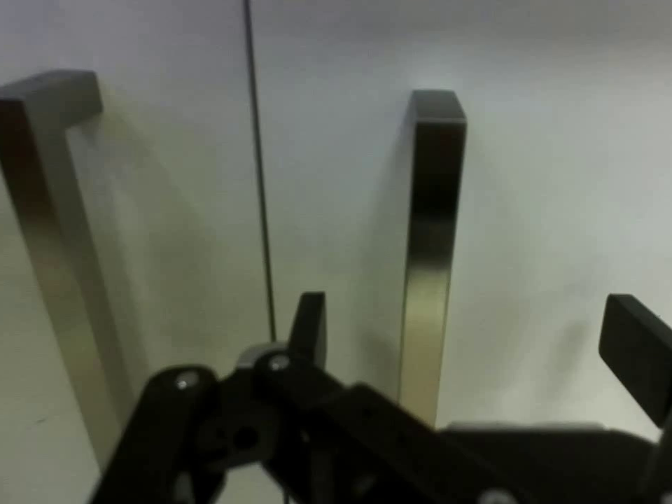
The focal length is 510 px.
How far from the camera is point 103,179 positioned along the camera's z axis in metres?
0.167

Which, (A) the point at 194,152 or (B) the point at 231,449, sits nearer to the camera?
(B) the point at 231,449

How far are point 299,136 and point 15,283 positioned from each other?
12.5 cm

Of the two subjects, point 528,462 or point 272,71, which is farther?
point 272,71

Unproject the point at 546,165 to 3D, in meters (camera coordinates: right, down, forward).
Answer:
(0.063, -0.026, 0.150)

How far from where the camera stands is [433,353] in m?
0.154

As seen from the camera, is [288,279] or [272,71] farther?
[288,279]

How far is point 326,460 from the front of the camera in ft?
0.316

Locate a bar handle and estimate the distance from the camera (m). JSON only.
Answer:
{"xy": [432, 258], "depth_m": 0.138}

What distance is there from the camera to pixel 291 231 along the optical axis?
0.170 m

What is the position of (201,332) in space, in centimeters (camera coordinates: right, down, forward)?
(-5.0, 3.1, 19.7)

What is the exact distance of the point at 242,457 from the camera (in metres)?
0.117

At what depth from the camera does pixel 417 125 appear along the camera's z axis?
122 millimetres

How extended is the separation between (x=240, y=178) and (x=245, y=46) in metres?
0.039

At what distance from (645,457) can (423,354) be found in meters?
0.075

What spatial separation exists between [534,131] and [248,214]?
92mm

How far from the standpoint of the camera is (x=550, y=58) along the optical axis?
136 mm

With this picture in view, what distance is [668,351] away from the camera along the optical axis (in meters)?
0.121
